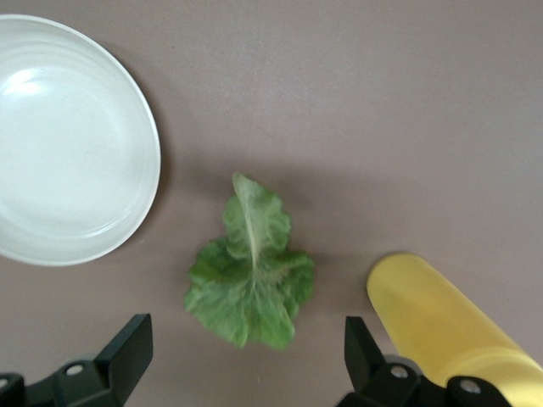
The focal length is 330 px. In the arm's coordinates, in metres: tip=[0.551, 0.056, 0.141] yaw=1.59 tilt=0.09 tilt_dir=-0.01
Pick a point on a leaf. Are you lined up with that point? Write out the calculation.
Leaf: at (251, 267)
Going straight down, the gripper lands at: (260, 243)
Offset right in the image ≈ -0.008 m
Offset up in the image ≈ -0.025 m
Image right, in the arm's axes = (cos(yaw), sin(yaw)) = (cos(1.59), sin(1.59)) = (-0.019, 1.000)
Image up, in the arm's axes = (-sin(yaw), cos(yaw)) = (-1.000, -0.019)
Move = offset right × image right + offset up × image up = -0.008 × (-0.019, 1.000) + (-0.025) × (-1.000, -0.019) = (0.025, -0.008) m
Target = tip + move = (0.551, 0.056) + (0.025, -0.008) = (0.576, 0.048) m
Distance to move = √(0.025² + (-0.008)²) = 0.026 m
Lined up (within 0.02 m)? 0.026 ≥ 0.02, so no
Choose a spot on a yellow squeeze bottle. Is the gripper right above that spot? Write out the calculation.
Yellow squeeze bottle: at (441, 327)
Going straight down, the gripper lands at: (260, 243)
Offset right in the image ≈ 0.116 m
Offset up in the image ≈ -0.027 m
Image right, in the arm's axes = (cos(yaw), sin(yaw)) = (cos(1.59), sin(1.59)) = (-0.019, 1.000)
Image up, in the arm's axes = (-sin(yaw), cos(yaw)) = (-1.000, -0.019)
Move = offset right × image right + offset up × image up = 0.116 × (-0.019, 1.000) + (-0.027) × (-1.000, -0.019) = (0.025, 0.117) m
Target = tip + move = (0.551, 0.056) + (0.025, 0.117) = (0.576, 0.173) m
Distance to move = √(0.025² + 0.117²) = 0.120 m
Lined up (within 0.02 m)? 0.120 ≥ 0.02, so no
